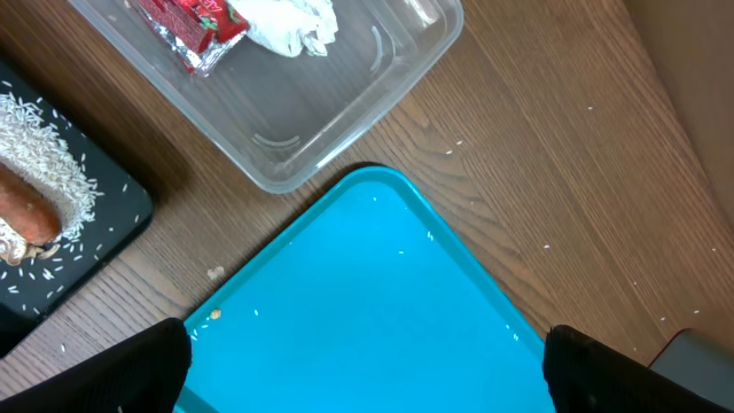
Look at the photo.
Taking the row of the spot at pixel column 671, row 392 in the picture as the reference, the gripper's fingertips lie above it.
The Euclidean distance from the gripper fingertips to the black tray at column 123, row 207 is 285 millimetres.
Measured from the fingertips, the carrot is 313 millimetres away.
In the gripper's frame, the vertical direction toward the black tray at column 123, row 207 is down.
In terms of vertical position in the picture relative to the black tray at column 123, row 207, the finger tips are further down.
